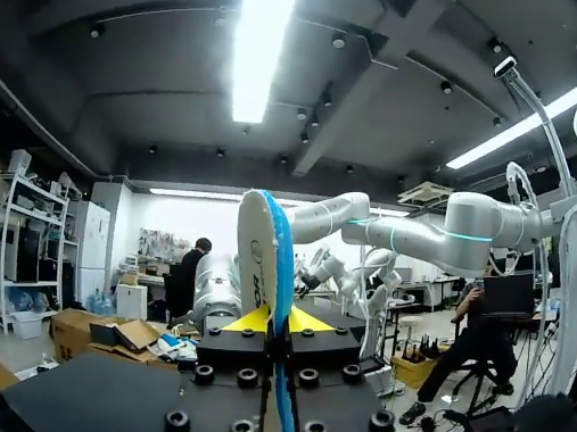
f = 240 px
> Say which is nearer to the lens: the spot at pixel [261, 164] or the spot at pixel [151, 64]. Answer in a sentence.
The spot at pixel [151, 64] is closest.
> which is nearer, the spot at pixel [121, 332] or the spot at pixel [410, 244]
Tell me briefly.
The spot at pixel [410, 244], by the look of it.
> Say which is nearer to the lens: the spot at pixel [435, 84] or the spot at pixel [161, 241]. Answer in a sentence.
The spot at pixel [435, 84] is closer to the camera.
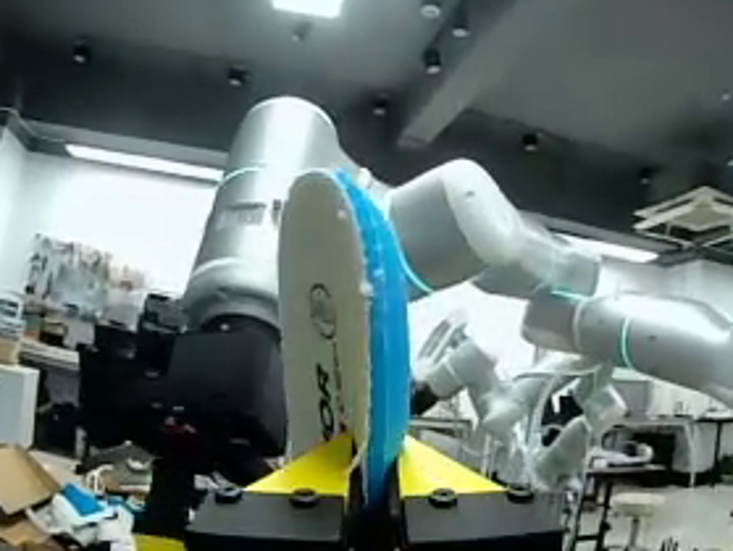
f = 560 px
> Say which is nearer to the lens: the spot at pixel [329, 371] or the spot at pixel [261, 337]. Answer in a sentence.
The spot at pixel [329, 371] is closest.
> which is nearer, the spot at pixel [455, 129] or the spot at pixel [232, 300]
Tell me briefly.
The spot at pixel [232, 300], by the look of it.
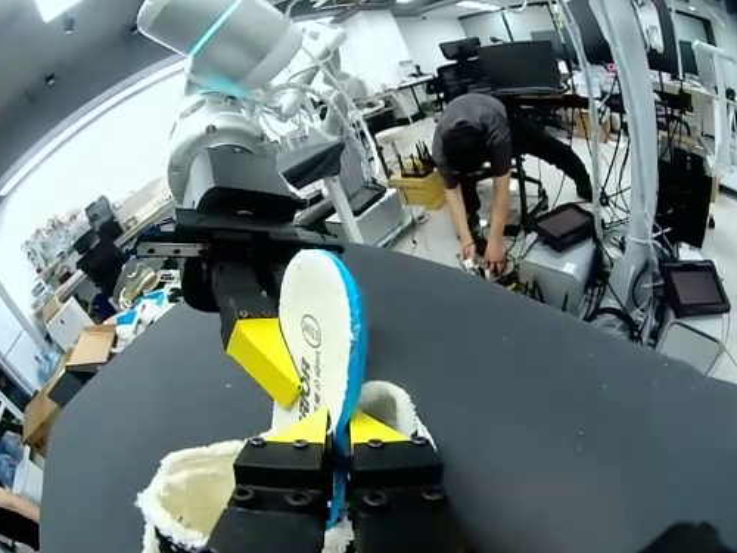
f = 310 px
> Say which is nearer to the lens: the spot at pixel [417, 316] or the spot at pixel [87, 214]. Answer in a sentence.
The spot at pixel [417, 316] is closest.
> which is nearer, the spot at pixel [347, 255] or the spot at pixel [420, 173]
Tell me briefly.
The spot at pixel [347, 255], by the look of it.
